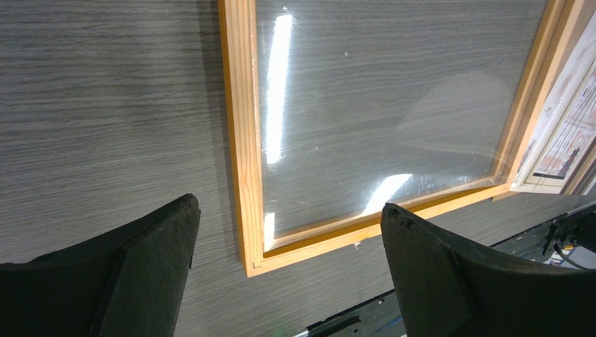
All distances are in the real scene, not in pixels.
Straight-line distance, the point at <89, 62> to the point at <223, 266>: 174 millimetres.
In this image, the depth of the point at <319, 20> is roughly 203 millimetres.
Weighing the point at <204, 205> against the point at <339, 265> for camera distance, the nearer is the point at <204, 205>.
Along the camera's viewing axis, the point at <223, 266> is 253 millimetres out.
